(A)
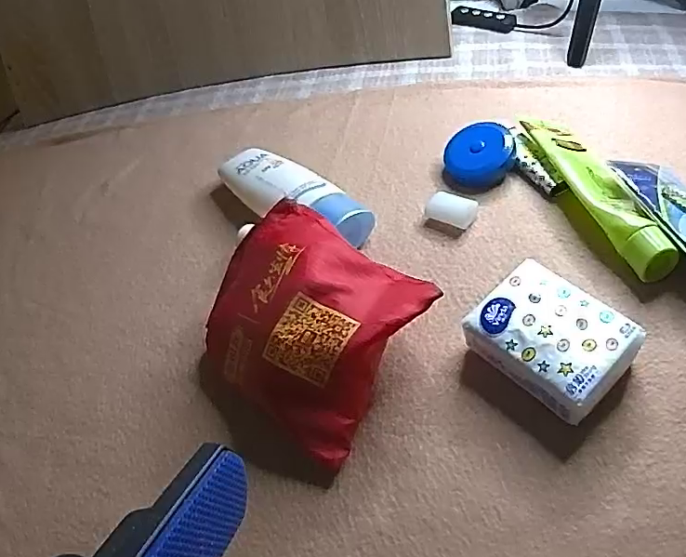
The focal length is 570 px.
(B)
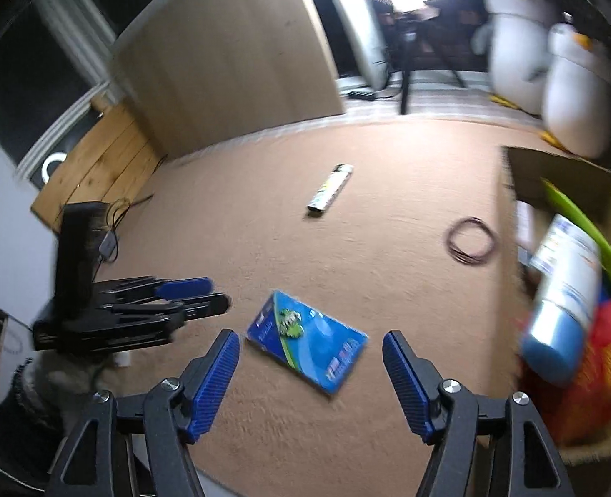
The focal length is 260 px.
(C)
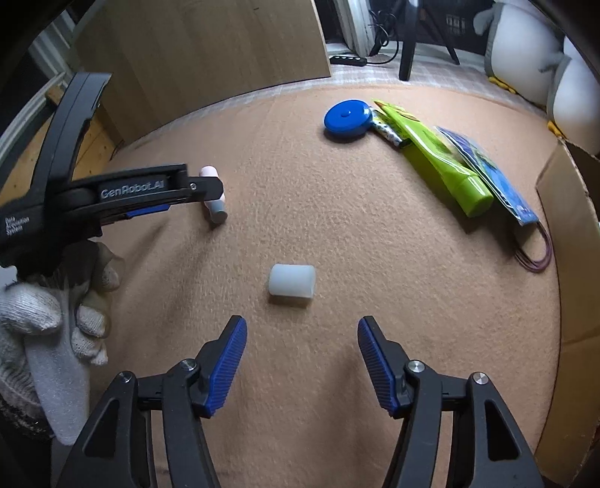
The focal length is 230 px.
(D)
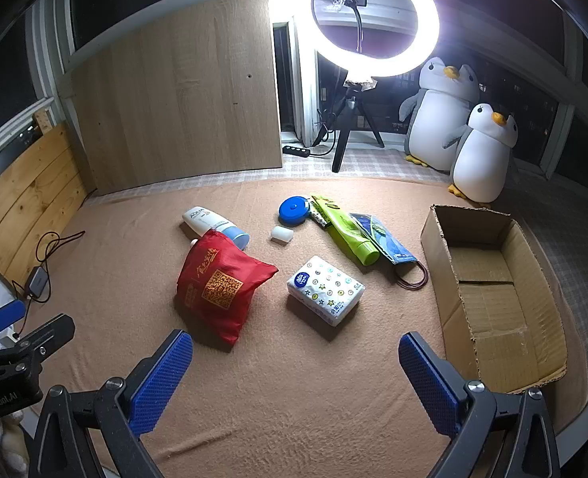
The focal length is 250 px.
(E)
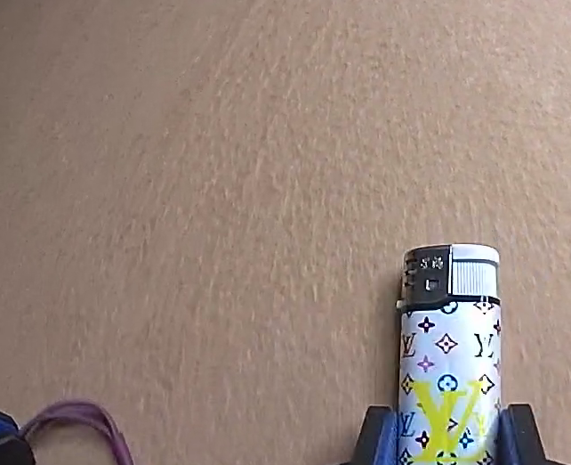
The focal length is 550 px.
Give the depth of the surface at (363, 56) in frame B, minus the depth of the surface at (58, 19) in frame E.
5.5 inches
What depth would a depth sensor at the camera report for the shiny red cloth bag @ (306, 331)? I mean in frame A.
Around 10.4 inches
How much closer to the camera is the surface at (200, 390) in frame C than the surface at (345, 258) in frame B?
7.4 inches
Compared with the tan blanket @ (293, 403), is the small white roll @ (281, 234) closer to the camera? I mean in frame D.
No
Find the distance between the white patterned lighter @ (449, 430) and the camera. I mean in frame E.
Around 3.9 inches
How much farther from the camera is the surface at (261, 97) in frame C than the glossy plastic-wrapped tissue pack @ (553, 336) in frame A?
1.8 inches
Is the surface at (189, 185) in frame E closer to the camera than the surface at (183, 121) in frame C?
Yes
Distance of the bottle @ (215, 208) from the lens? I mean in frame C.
Around 7.5 inches
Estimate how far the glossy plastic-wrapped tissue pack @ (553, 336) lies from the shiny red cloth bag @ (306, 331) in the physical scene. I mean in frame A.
Around 4.5 inches
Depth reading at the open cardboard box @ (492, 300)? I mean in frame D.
Around 9.8 inches
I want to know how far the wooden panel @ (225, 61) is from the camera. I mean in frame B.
Around 16.2 inches
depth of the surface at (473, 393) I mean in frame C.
Around 2.2 inches
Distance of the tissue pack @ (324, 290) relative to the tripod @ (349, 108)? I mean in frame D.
Around 14.7 inches
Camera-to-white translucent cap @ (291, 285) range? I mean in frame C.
Around 5.9 inches
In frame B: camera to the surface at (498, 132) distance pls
Around 10.7 inches
